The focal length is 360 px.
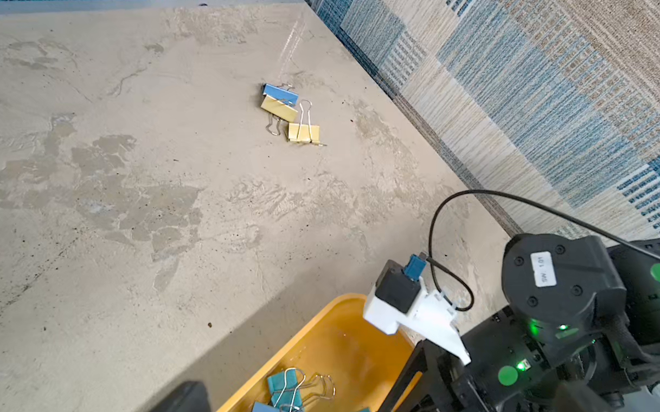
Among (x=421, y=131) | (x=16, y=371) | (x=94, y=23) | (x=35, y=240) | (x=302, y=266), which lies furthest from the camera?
(x=421, y=131)

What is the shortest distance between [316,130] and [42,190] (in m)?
0.320

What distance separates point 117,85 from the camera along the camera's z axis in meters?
0.459

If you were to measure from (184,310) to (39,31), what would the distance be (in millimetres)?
340

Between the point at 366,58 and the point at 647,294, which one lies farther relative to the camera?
the point at 366,58

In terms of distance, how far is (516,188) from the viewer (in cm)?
67.7

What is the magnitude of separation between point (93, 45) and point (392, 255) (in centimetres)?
44.2

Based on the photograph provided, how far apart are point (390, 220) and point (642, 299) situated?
34.0 centimetres

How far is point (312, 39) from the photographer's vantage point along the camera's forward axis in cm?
70.5

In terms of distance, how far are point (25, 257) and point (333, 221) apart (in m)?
0.297

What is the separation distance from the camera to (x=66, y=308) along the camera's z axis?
33.1 centimetres

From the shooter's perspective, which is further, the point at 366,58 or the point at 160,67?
the point at 366,58

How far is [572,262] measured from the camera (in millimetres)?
227

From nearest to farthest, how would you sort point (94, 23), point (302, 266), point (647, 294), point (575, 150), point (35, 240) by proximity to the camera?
point (647, 294), point (35, 240), point (302, 266), point (94, 23), point (575, 150)

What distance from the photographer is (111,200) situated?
38.9 centimetres

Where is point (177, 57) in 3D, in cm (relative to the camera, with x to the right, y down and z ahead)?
(-19.9, -18.8, 52.2)

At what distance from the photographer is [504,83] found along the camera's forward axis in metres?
0.617

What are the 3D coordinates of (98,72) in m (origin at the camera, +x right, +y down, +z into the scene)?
(-0.257, -0.143, 0.456)

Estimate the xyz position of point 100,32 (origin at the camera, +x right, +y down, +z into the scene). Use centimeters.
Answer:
(-27.4, -20.0, 48.7)

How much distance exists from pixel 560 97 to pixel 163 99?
0.602m

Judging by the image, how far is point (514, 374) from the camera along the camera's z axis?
0.269 meters

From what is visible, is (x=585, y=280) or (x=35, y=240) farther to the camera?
(x=35, y=240)

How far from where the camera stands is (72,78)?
17.24 inches
